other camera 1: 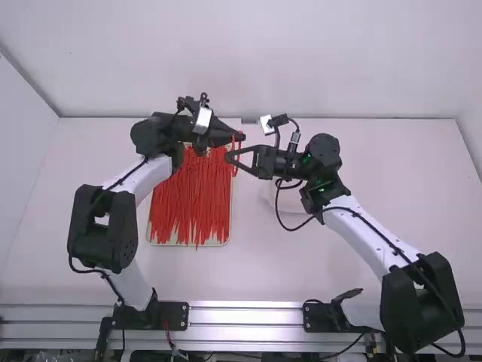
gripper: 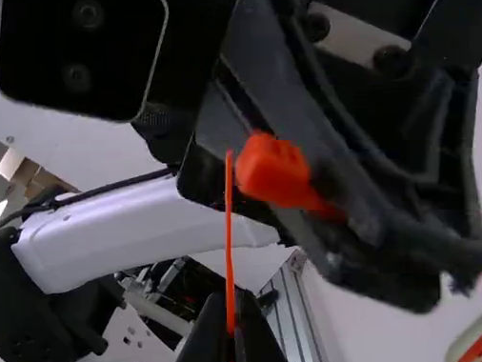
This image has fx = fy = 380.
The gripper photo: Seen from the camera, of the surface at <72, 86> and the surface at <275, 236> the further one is the surface at <275, 236>.
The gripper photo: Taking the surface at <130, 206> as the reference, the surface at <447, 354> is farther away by 20.4 cm.
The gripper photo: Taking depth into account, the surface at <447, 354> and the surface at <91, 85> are 49.7 cm apart.
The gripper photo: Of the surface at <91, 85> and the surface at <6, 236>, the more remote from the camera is the surface at <6, 236>.
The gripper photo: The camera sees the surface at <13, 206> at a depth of 432.9 cm.
